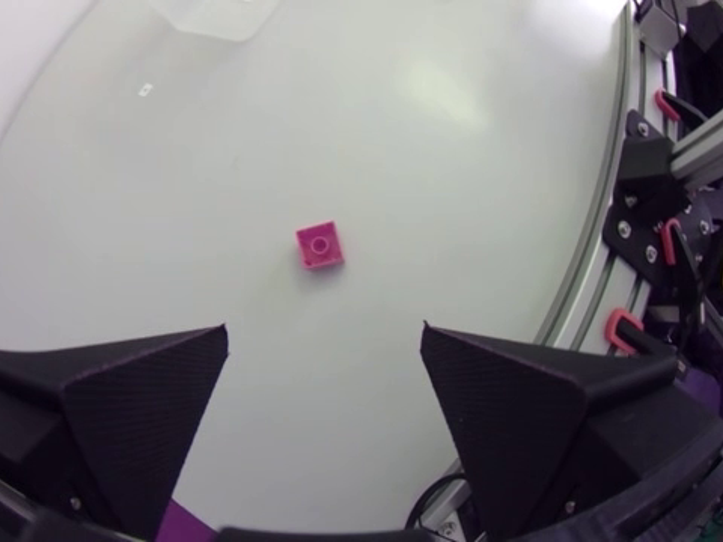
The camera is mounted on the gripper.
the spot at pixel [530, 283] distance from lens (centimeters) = 27.4
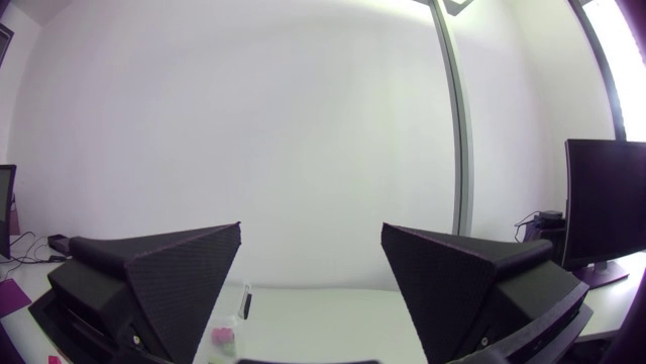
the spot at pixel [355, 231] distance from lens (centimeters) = 82.7
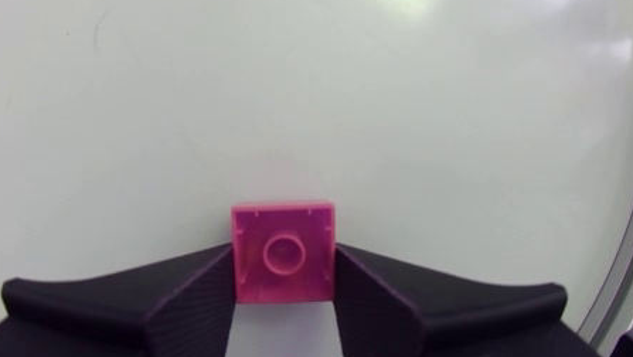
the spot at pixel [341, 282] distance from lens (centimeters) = 9.1
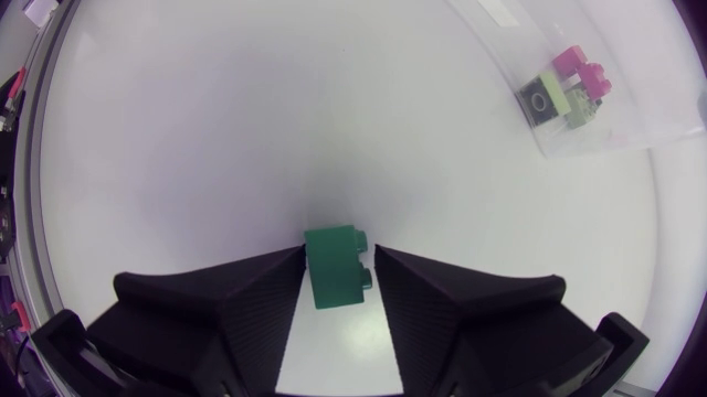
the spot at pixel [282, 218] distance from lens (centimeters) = 12.1
